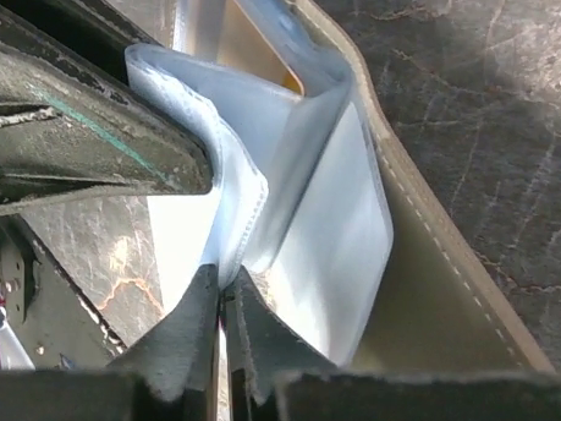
Input: camera distance: the spot at pixel (214, 38) less than the spot at pixel (226, 236)? Reply YES or NO.
Output: NO
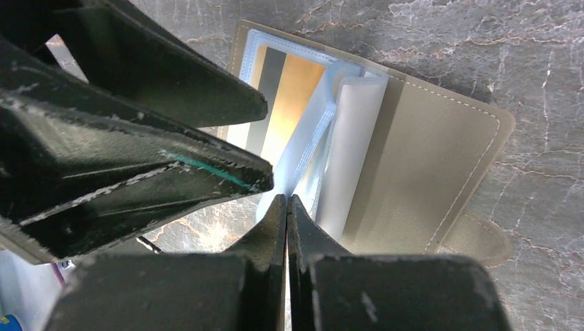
Input: camera distance: the spot at pixel (178, 181) less than the spot at pixel (258, 44)? Reply YES or NO.
Output: YES
